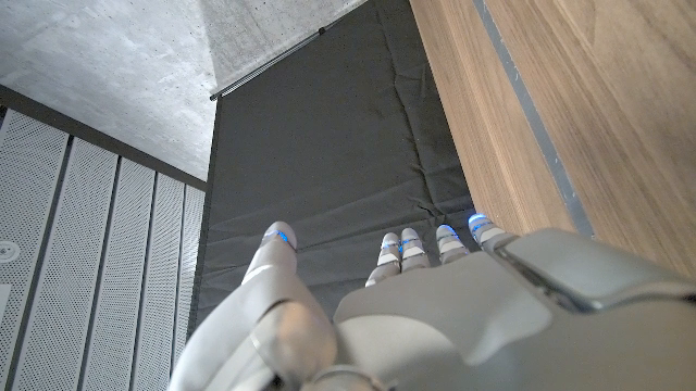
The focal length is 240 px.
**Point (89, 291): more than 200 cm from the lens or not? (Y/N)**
N

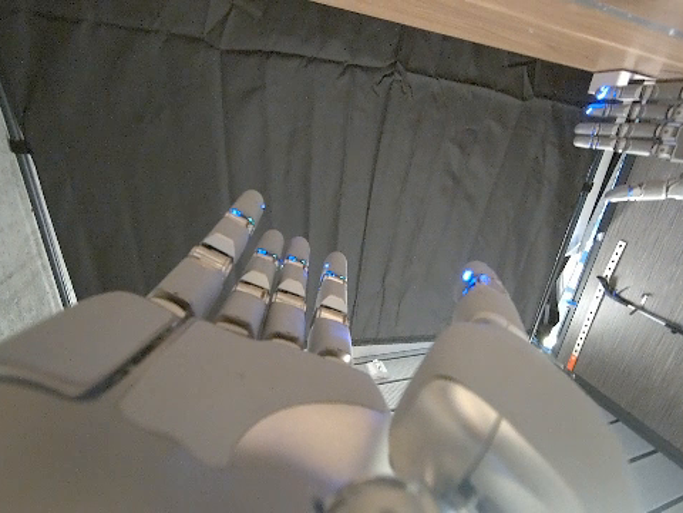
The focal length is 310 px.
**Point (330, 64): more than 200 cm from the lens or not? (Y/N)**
N

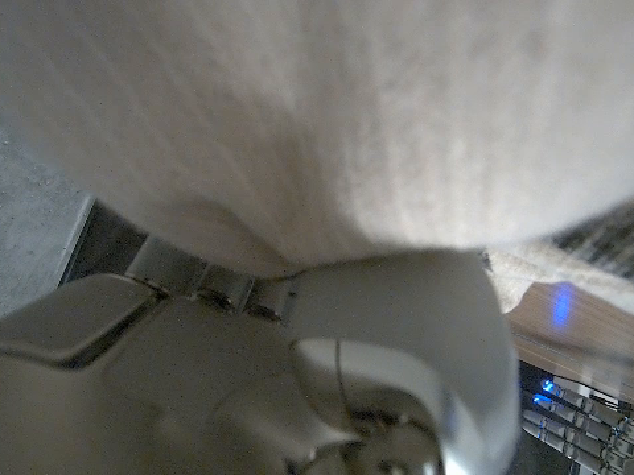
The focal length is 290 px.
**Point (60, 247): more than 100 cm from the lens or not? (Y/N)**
N

